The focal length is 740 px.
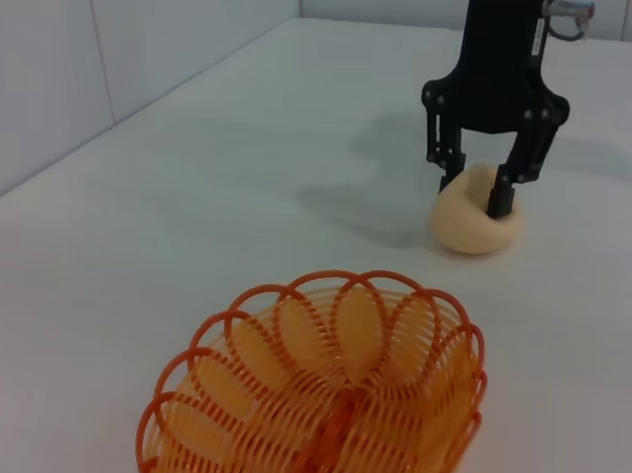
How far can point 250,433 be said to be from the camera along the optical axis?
339mm

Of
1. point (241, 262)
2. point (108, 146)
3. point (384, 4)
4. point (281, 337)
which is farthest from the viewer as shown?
point (384, 4)

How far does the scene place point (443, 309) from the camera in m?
0.377

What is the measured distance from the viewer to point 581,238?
49.9 cm

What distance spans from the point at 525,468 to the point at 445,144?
209mm

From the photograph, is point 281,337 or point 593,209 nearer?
point 281,337

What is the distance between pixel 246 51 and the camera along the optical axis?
0.836 m

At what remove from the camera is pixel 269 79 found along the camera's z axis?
76.0cm

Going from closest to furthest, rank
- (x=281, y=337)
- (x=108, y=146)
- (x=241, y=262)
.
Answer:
(x=281, y=337)
(x=241, y=262)
(x=108, y=146)

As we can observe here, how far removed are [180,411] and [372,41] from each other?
62.7cm

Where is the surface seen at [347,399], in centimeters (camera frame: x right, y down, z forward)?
(1.5, 7.8, 35.8)

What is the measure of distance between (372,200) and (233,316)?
0.718ft

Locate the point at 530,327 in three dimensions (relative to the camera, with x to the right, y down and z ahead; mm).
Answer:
(119, 51, 421)

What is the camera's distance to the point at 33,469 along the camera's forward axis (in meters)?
0.339

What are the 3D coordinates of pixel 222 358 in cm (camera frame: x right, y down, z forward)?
(-4.4, 5.7, 34.3)

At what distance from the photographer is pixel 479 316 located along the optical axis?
43.1 cm

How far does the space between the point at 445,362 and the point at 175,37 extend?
485 mm

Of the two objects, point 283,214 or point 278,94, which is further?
point 278,94

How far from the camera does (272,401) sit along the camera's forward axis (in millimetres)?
353

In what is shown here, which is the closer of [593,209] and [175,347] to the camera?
[175,347]

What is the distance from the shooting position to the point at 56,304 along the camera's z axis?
44.4 cm

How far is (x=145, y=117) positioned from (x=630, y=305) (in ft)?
1.453

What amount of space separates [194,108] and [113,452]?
0.416 m
